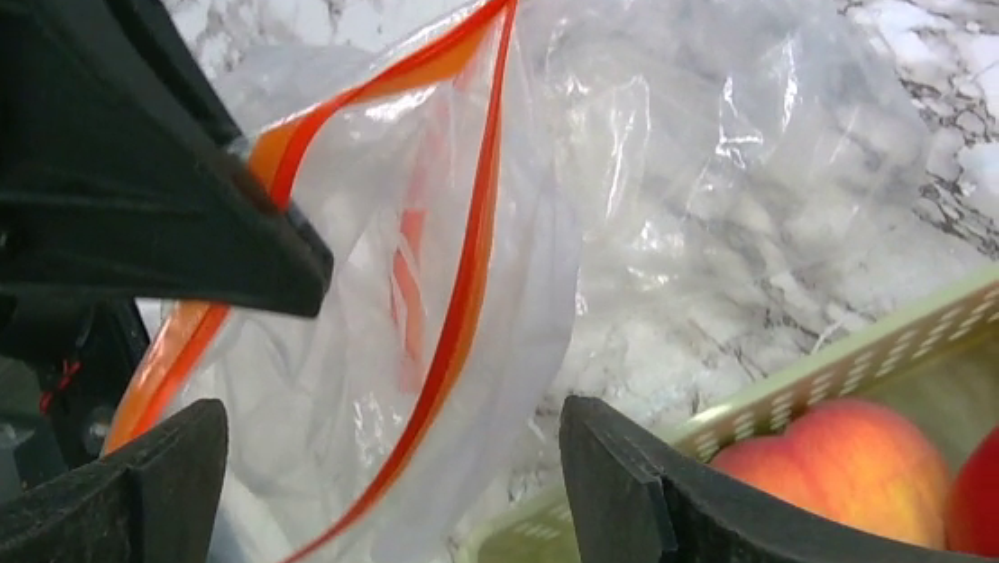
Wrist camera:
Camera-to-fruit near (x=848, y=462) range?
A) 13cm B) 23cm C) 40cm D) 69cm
B
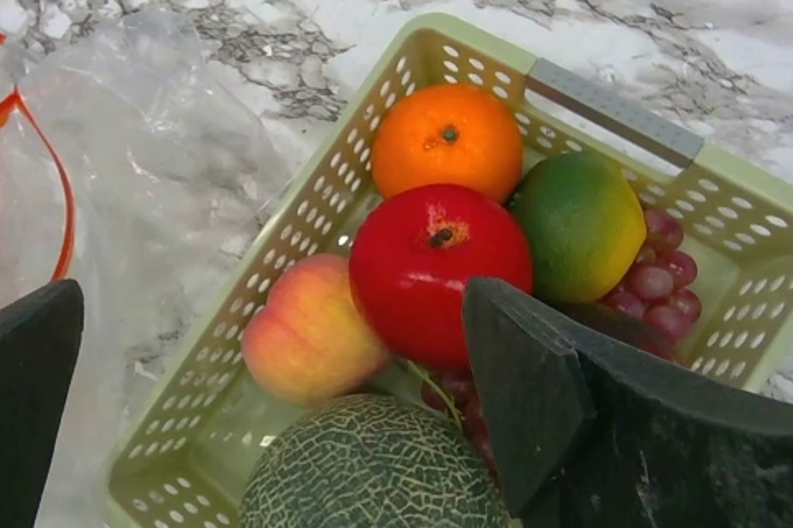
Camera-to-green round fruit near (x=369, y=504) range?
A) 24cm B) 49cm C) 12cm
A
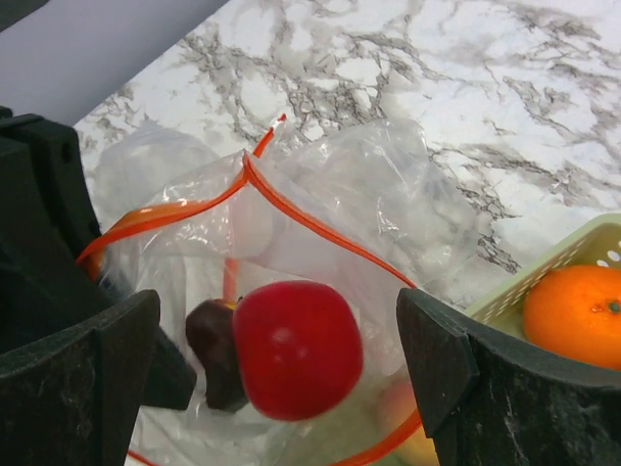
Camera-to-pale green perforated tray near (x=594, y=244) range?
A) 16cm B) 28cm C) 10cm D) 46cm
B
